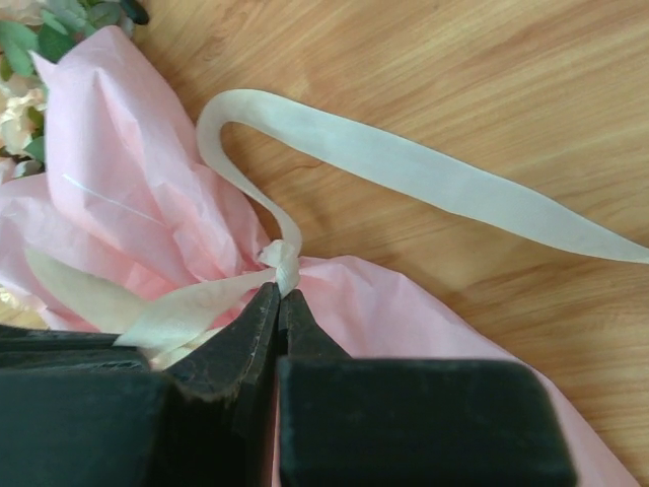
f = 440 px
Input: In three-dimensional space, how far apart are the surface at x=56, y=282 and the surface at x=5, y=322, in m? Reply in plain English.
Output: Roughly 0.474m.
Input: How far is the surface at x=303, y=178 from the surface at x=342, y=409, in m? Reply in plain English.
Output: Straight line: 0.220m.
Input: Distance, the surface at x=112, y=209 to the surface at x=647, y=393, in m? Reply in plain English.
Output: Around 0.254m, point to point.
Input: What's the camera depth reading for the surface at x=112, y=209, in m? Reply in plain English.
Output: The surface at x=112, y=209 sits about 0.237m away.
Input: Guess how far the surface at x=342, y=409 is from the lens. In m, please. Reply in plain English.
Output: 0.032m or so.
Input: Which is the closer of the two, the surface at x=56, y=282 or the surface at x=629, y=406? Reply in plain English.
Output: The surface at x=629, y=406, by the look of it.
Input: the surface at x=303, y=178 further than 0.2m from cam
Reply YES or NO.
Output: YES
